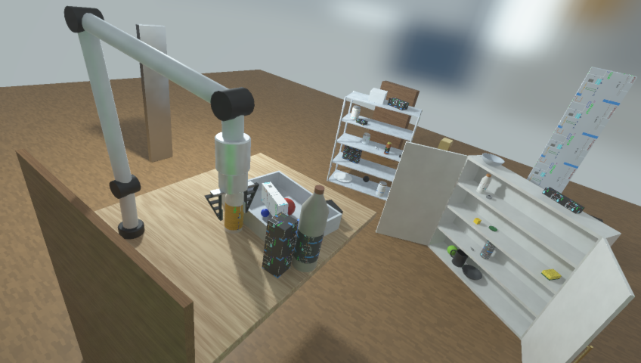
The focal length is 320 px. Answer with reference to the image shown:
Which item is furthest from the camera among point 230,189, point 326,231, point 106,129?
point 326,231

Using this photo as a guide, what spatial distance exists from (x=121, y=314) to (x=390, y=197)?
74.65 inches

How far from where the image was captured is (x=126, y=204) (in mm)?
1001

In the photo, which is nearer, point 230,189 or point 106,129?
point 230,189

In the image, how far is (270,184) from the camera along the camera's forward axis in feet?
4.23

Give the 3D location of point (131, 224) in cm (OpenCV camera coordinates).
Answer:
(-62.3, 14.1, 104.2)

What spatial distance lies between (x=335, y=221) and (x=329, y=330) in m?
0.80

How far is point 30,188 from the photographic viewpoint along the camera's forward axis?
0.93 metres

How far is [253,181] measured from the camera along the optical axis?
1385 millimetres

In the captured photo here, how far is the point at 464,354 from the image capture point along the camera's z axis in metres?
1.74

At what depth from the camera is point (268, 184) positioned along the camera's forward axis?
4.248 feet

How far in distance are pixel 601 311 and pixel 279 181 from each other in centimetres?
145.2

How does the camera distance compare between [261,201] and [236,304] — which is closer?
[236,304]

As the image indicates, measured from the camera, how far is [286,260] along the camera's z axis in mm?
1021

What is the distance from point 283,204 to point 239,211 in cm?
15.9

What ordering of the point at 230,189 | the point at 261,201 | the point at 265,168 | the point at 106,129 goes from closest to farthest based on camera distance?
the point at 230,189 → the point at 106,129 → the point at 261,201 → the point at 265,168

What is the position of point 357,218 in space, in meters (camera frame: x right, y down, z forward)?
(0.161, 0.165, 1.393)

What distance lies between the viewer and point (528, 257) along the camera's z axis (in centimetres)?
193.2

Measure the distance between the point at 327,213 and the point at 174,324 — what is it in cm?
50.6

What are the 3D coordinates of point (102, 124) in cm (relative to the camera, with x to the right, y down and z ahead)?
(-61.1, -16.0, 88.7)

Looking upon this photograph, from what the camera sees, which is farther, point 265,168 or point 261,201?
point 265,168

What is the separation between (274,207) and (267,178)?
273 millimetres

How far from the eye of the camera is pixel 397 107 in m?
2.70
